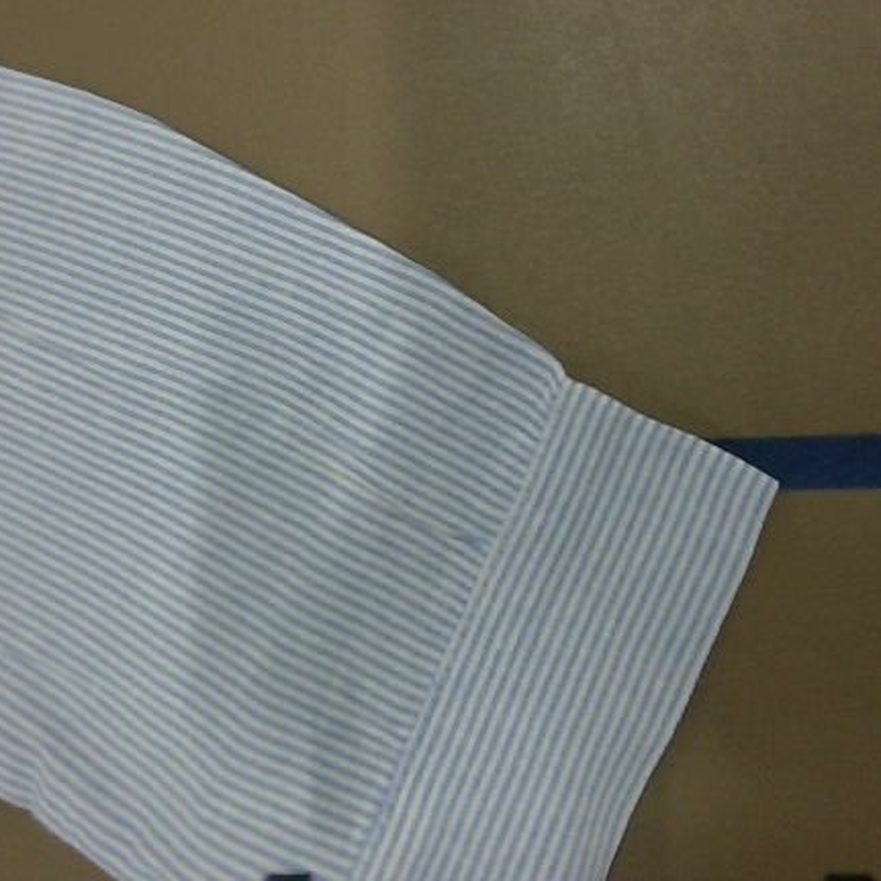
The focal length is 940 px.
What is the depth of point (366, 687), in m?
0.183
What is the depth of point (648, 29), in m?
0.186
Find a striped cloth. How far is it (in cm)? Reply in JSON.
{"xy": [242, 563], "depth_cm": 18.8}
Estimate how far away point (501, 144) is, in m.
0.189
